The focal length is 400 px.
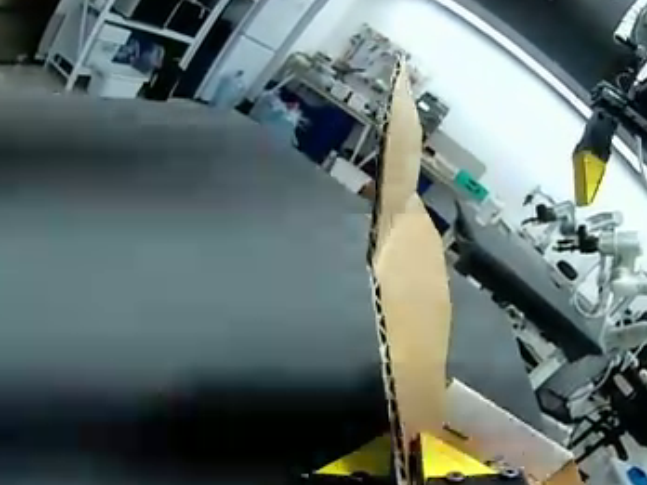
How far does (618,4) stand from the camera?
2459 mm

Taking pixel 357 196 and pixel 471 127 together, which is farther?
pixel 471 127

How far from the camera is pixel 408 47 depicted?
179.49 inches

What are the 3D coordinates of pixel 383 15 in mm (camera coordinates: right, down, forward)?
(629, -3037, 4568)

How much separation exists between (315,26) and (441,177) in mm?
2480

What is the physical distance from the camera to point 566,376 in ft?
5.552

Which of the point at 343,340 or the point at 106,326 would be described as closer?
the point at 106,326

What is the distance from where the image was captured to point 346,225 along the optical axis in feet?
1.831

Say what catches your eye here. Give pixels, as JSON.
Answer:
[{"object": "cardboard lid", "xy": [409, 285]}]

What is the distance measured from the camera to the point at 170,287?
0.799ft

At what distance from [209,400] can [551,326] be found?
55.03 inches

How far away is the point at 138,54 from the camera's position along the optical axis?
8.825 ft

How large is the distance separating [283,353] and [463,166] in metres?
4.731

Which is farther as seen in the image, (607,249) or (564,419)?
(564,419)

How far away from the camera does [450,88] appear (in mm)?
4493

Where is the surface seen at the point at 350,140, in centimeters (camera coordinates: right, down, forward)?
(28.7, -122.4, 459.2)

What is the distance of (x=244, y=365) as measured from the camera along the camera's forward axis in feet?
0.730

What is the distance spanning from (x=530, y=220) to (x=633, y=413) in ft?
5.373
